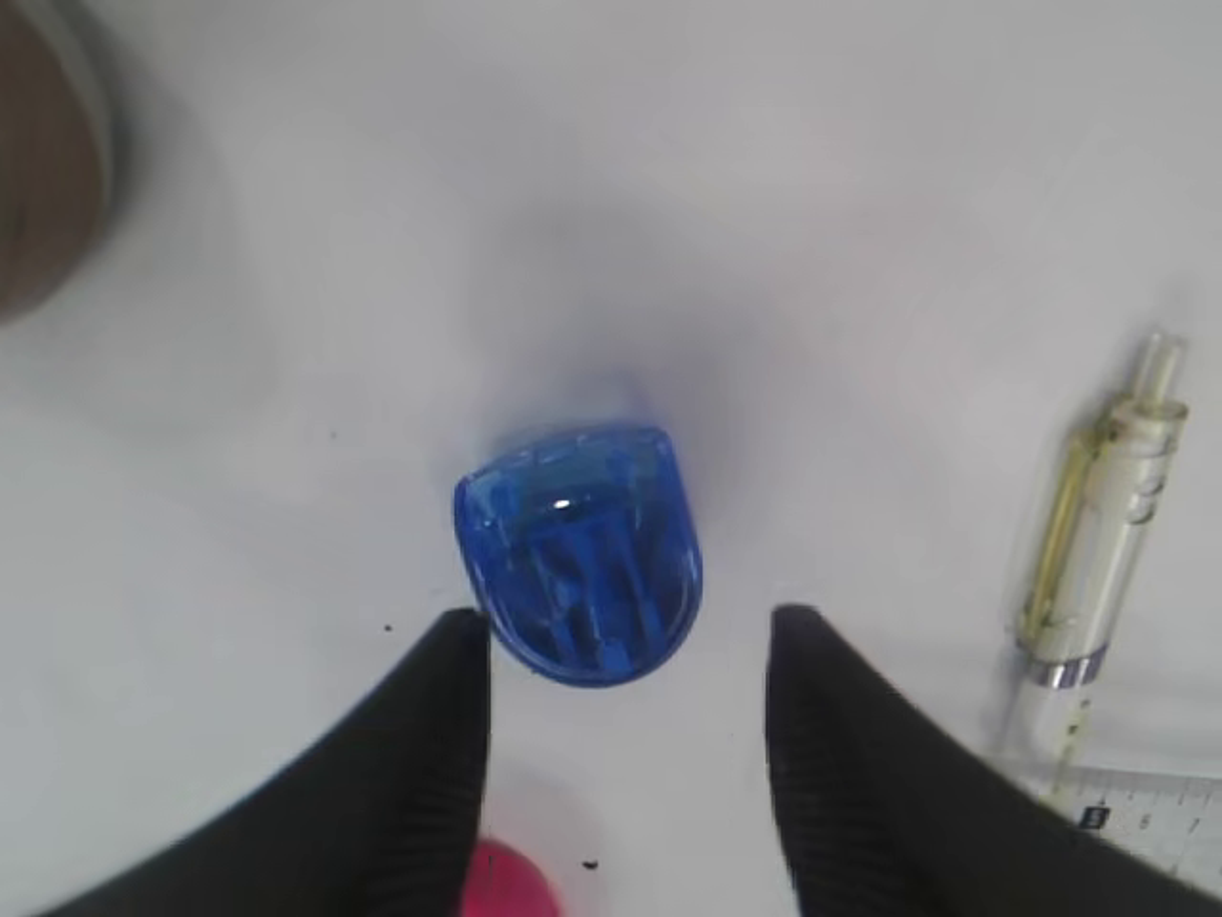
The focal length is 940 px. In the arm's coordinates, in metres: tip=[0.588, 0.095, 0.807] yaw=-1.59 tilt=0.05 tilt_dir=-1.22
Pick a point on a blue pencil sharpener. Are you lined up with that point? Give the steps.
Blue pencil sharpener: at (577, 551)
Spot straight below the gripper: (619, 570)
Error right in the picture ≈ -0.006 m
Error up in the picture ≈ 0.003 m
Picture right, in the arm's axes = (cos(yaw), sin(yaw)) = (cos(-1.59), sin(-1.59)) = (-0.019, -1.000)
Picture up, in the arm's axes = (-sin(yaw), cos(yaw)) = (1.000, -0.019)
Move = error right * picture right + error up * picture up = -0.006 * (-0.019, -1.000) + 0.003 * (1.000, -0.019) = (0.003, 0.006) m
New position = tip + move = (0.588, 0.095) + (0.003, 0.006) = (0.591, 0.101) m
Length of the move = sqrt(0.003^2 + 0.006^2) = 0.007 m
Lined up (within 0.02 m)? 0.007 < 0.02, so yes
